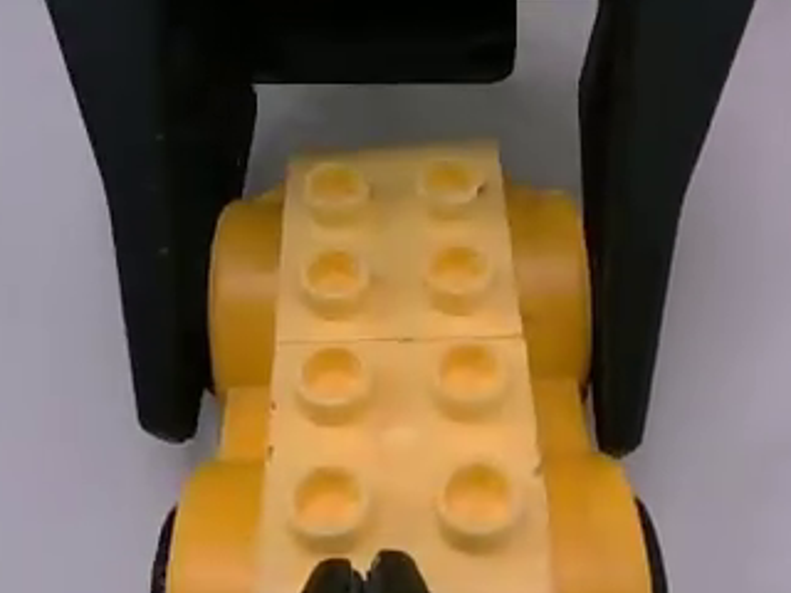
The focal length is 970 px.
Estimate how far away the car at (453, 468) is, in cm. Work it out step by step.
True span: about 5.2 cm
Edge pixels: (218, 444), (631, 487)
Span in pixels = sqrt((631 - 218)^2 + (487 - 444)^2) = 415 px
Distance = focal length * true span / span in pixels = 970 * 5.2 / 415 = 12.2 cm
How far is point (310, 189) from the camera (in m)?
0.14
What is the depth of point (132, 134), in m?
0.13
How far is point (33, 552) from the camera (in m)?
0.15
